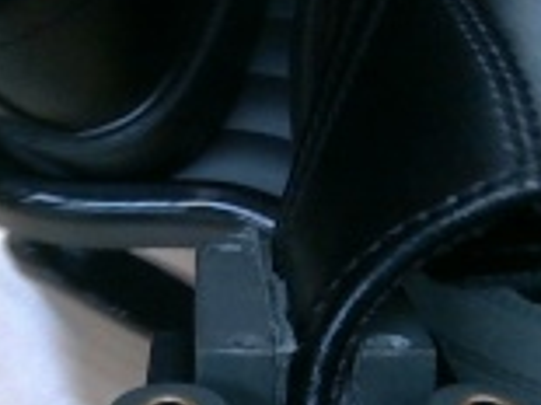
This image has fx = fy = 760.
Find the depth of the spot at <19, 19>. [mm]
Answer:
~159 millimeters.
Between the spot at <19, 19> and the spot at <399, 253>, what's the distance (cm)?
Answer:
~11.3 centimeters.
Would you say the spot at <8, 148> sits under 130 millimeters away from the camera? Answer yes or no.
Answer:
No.
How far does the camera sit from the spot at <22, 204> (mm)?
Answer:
~229 millimeters.
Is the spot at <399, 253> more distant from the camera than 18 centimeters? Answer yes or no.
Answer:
No.
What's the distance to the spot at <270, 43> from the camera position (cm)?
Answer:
~23.7 centimeters.
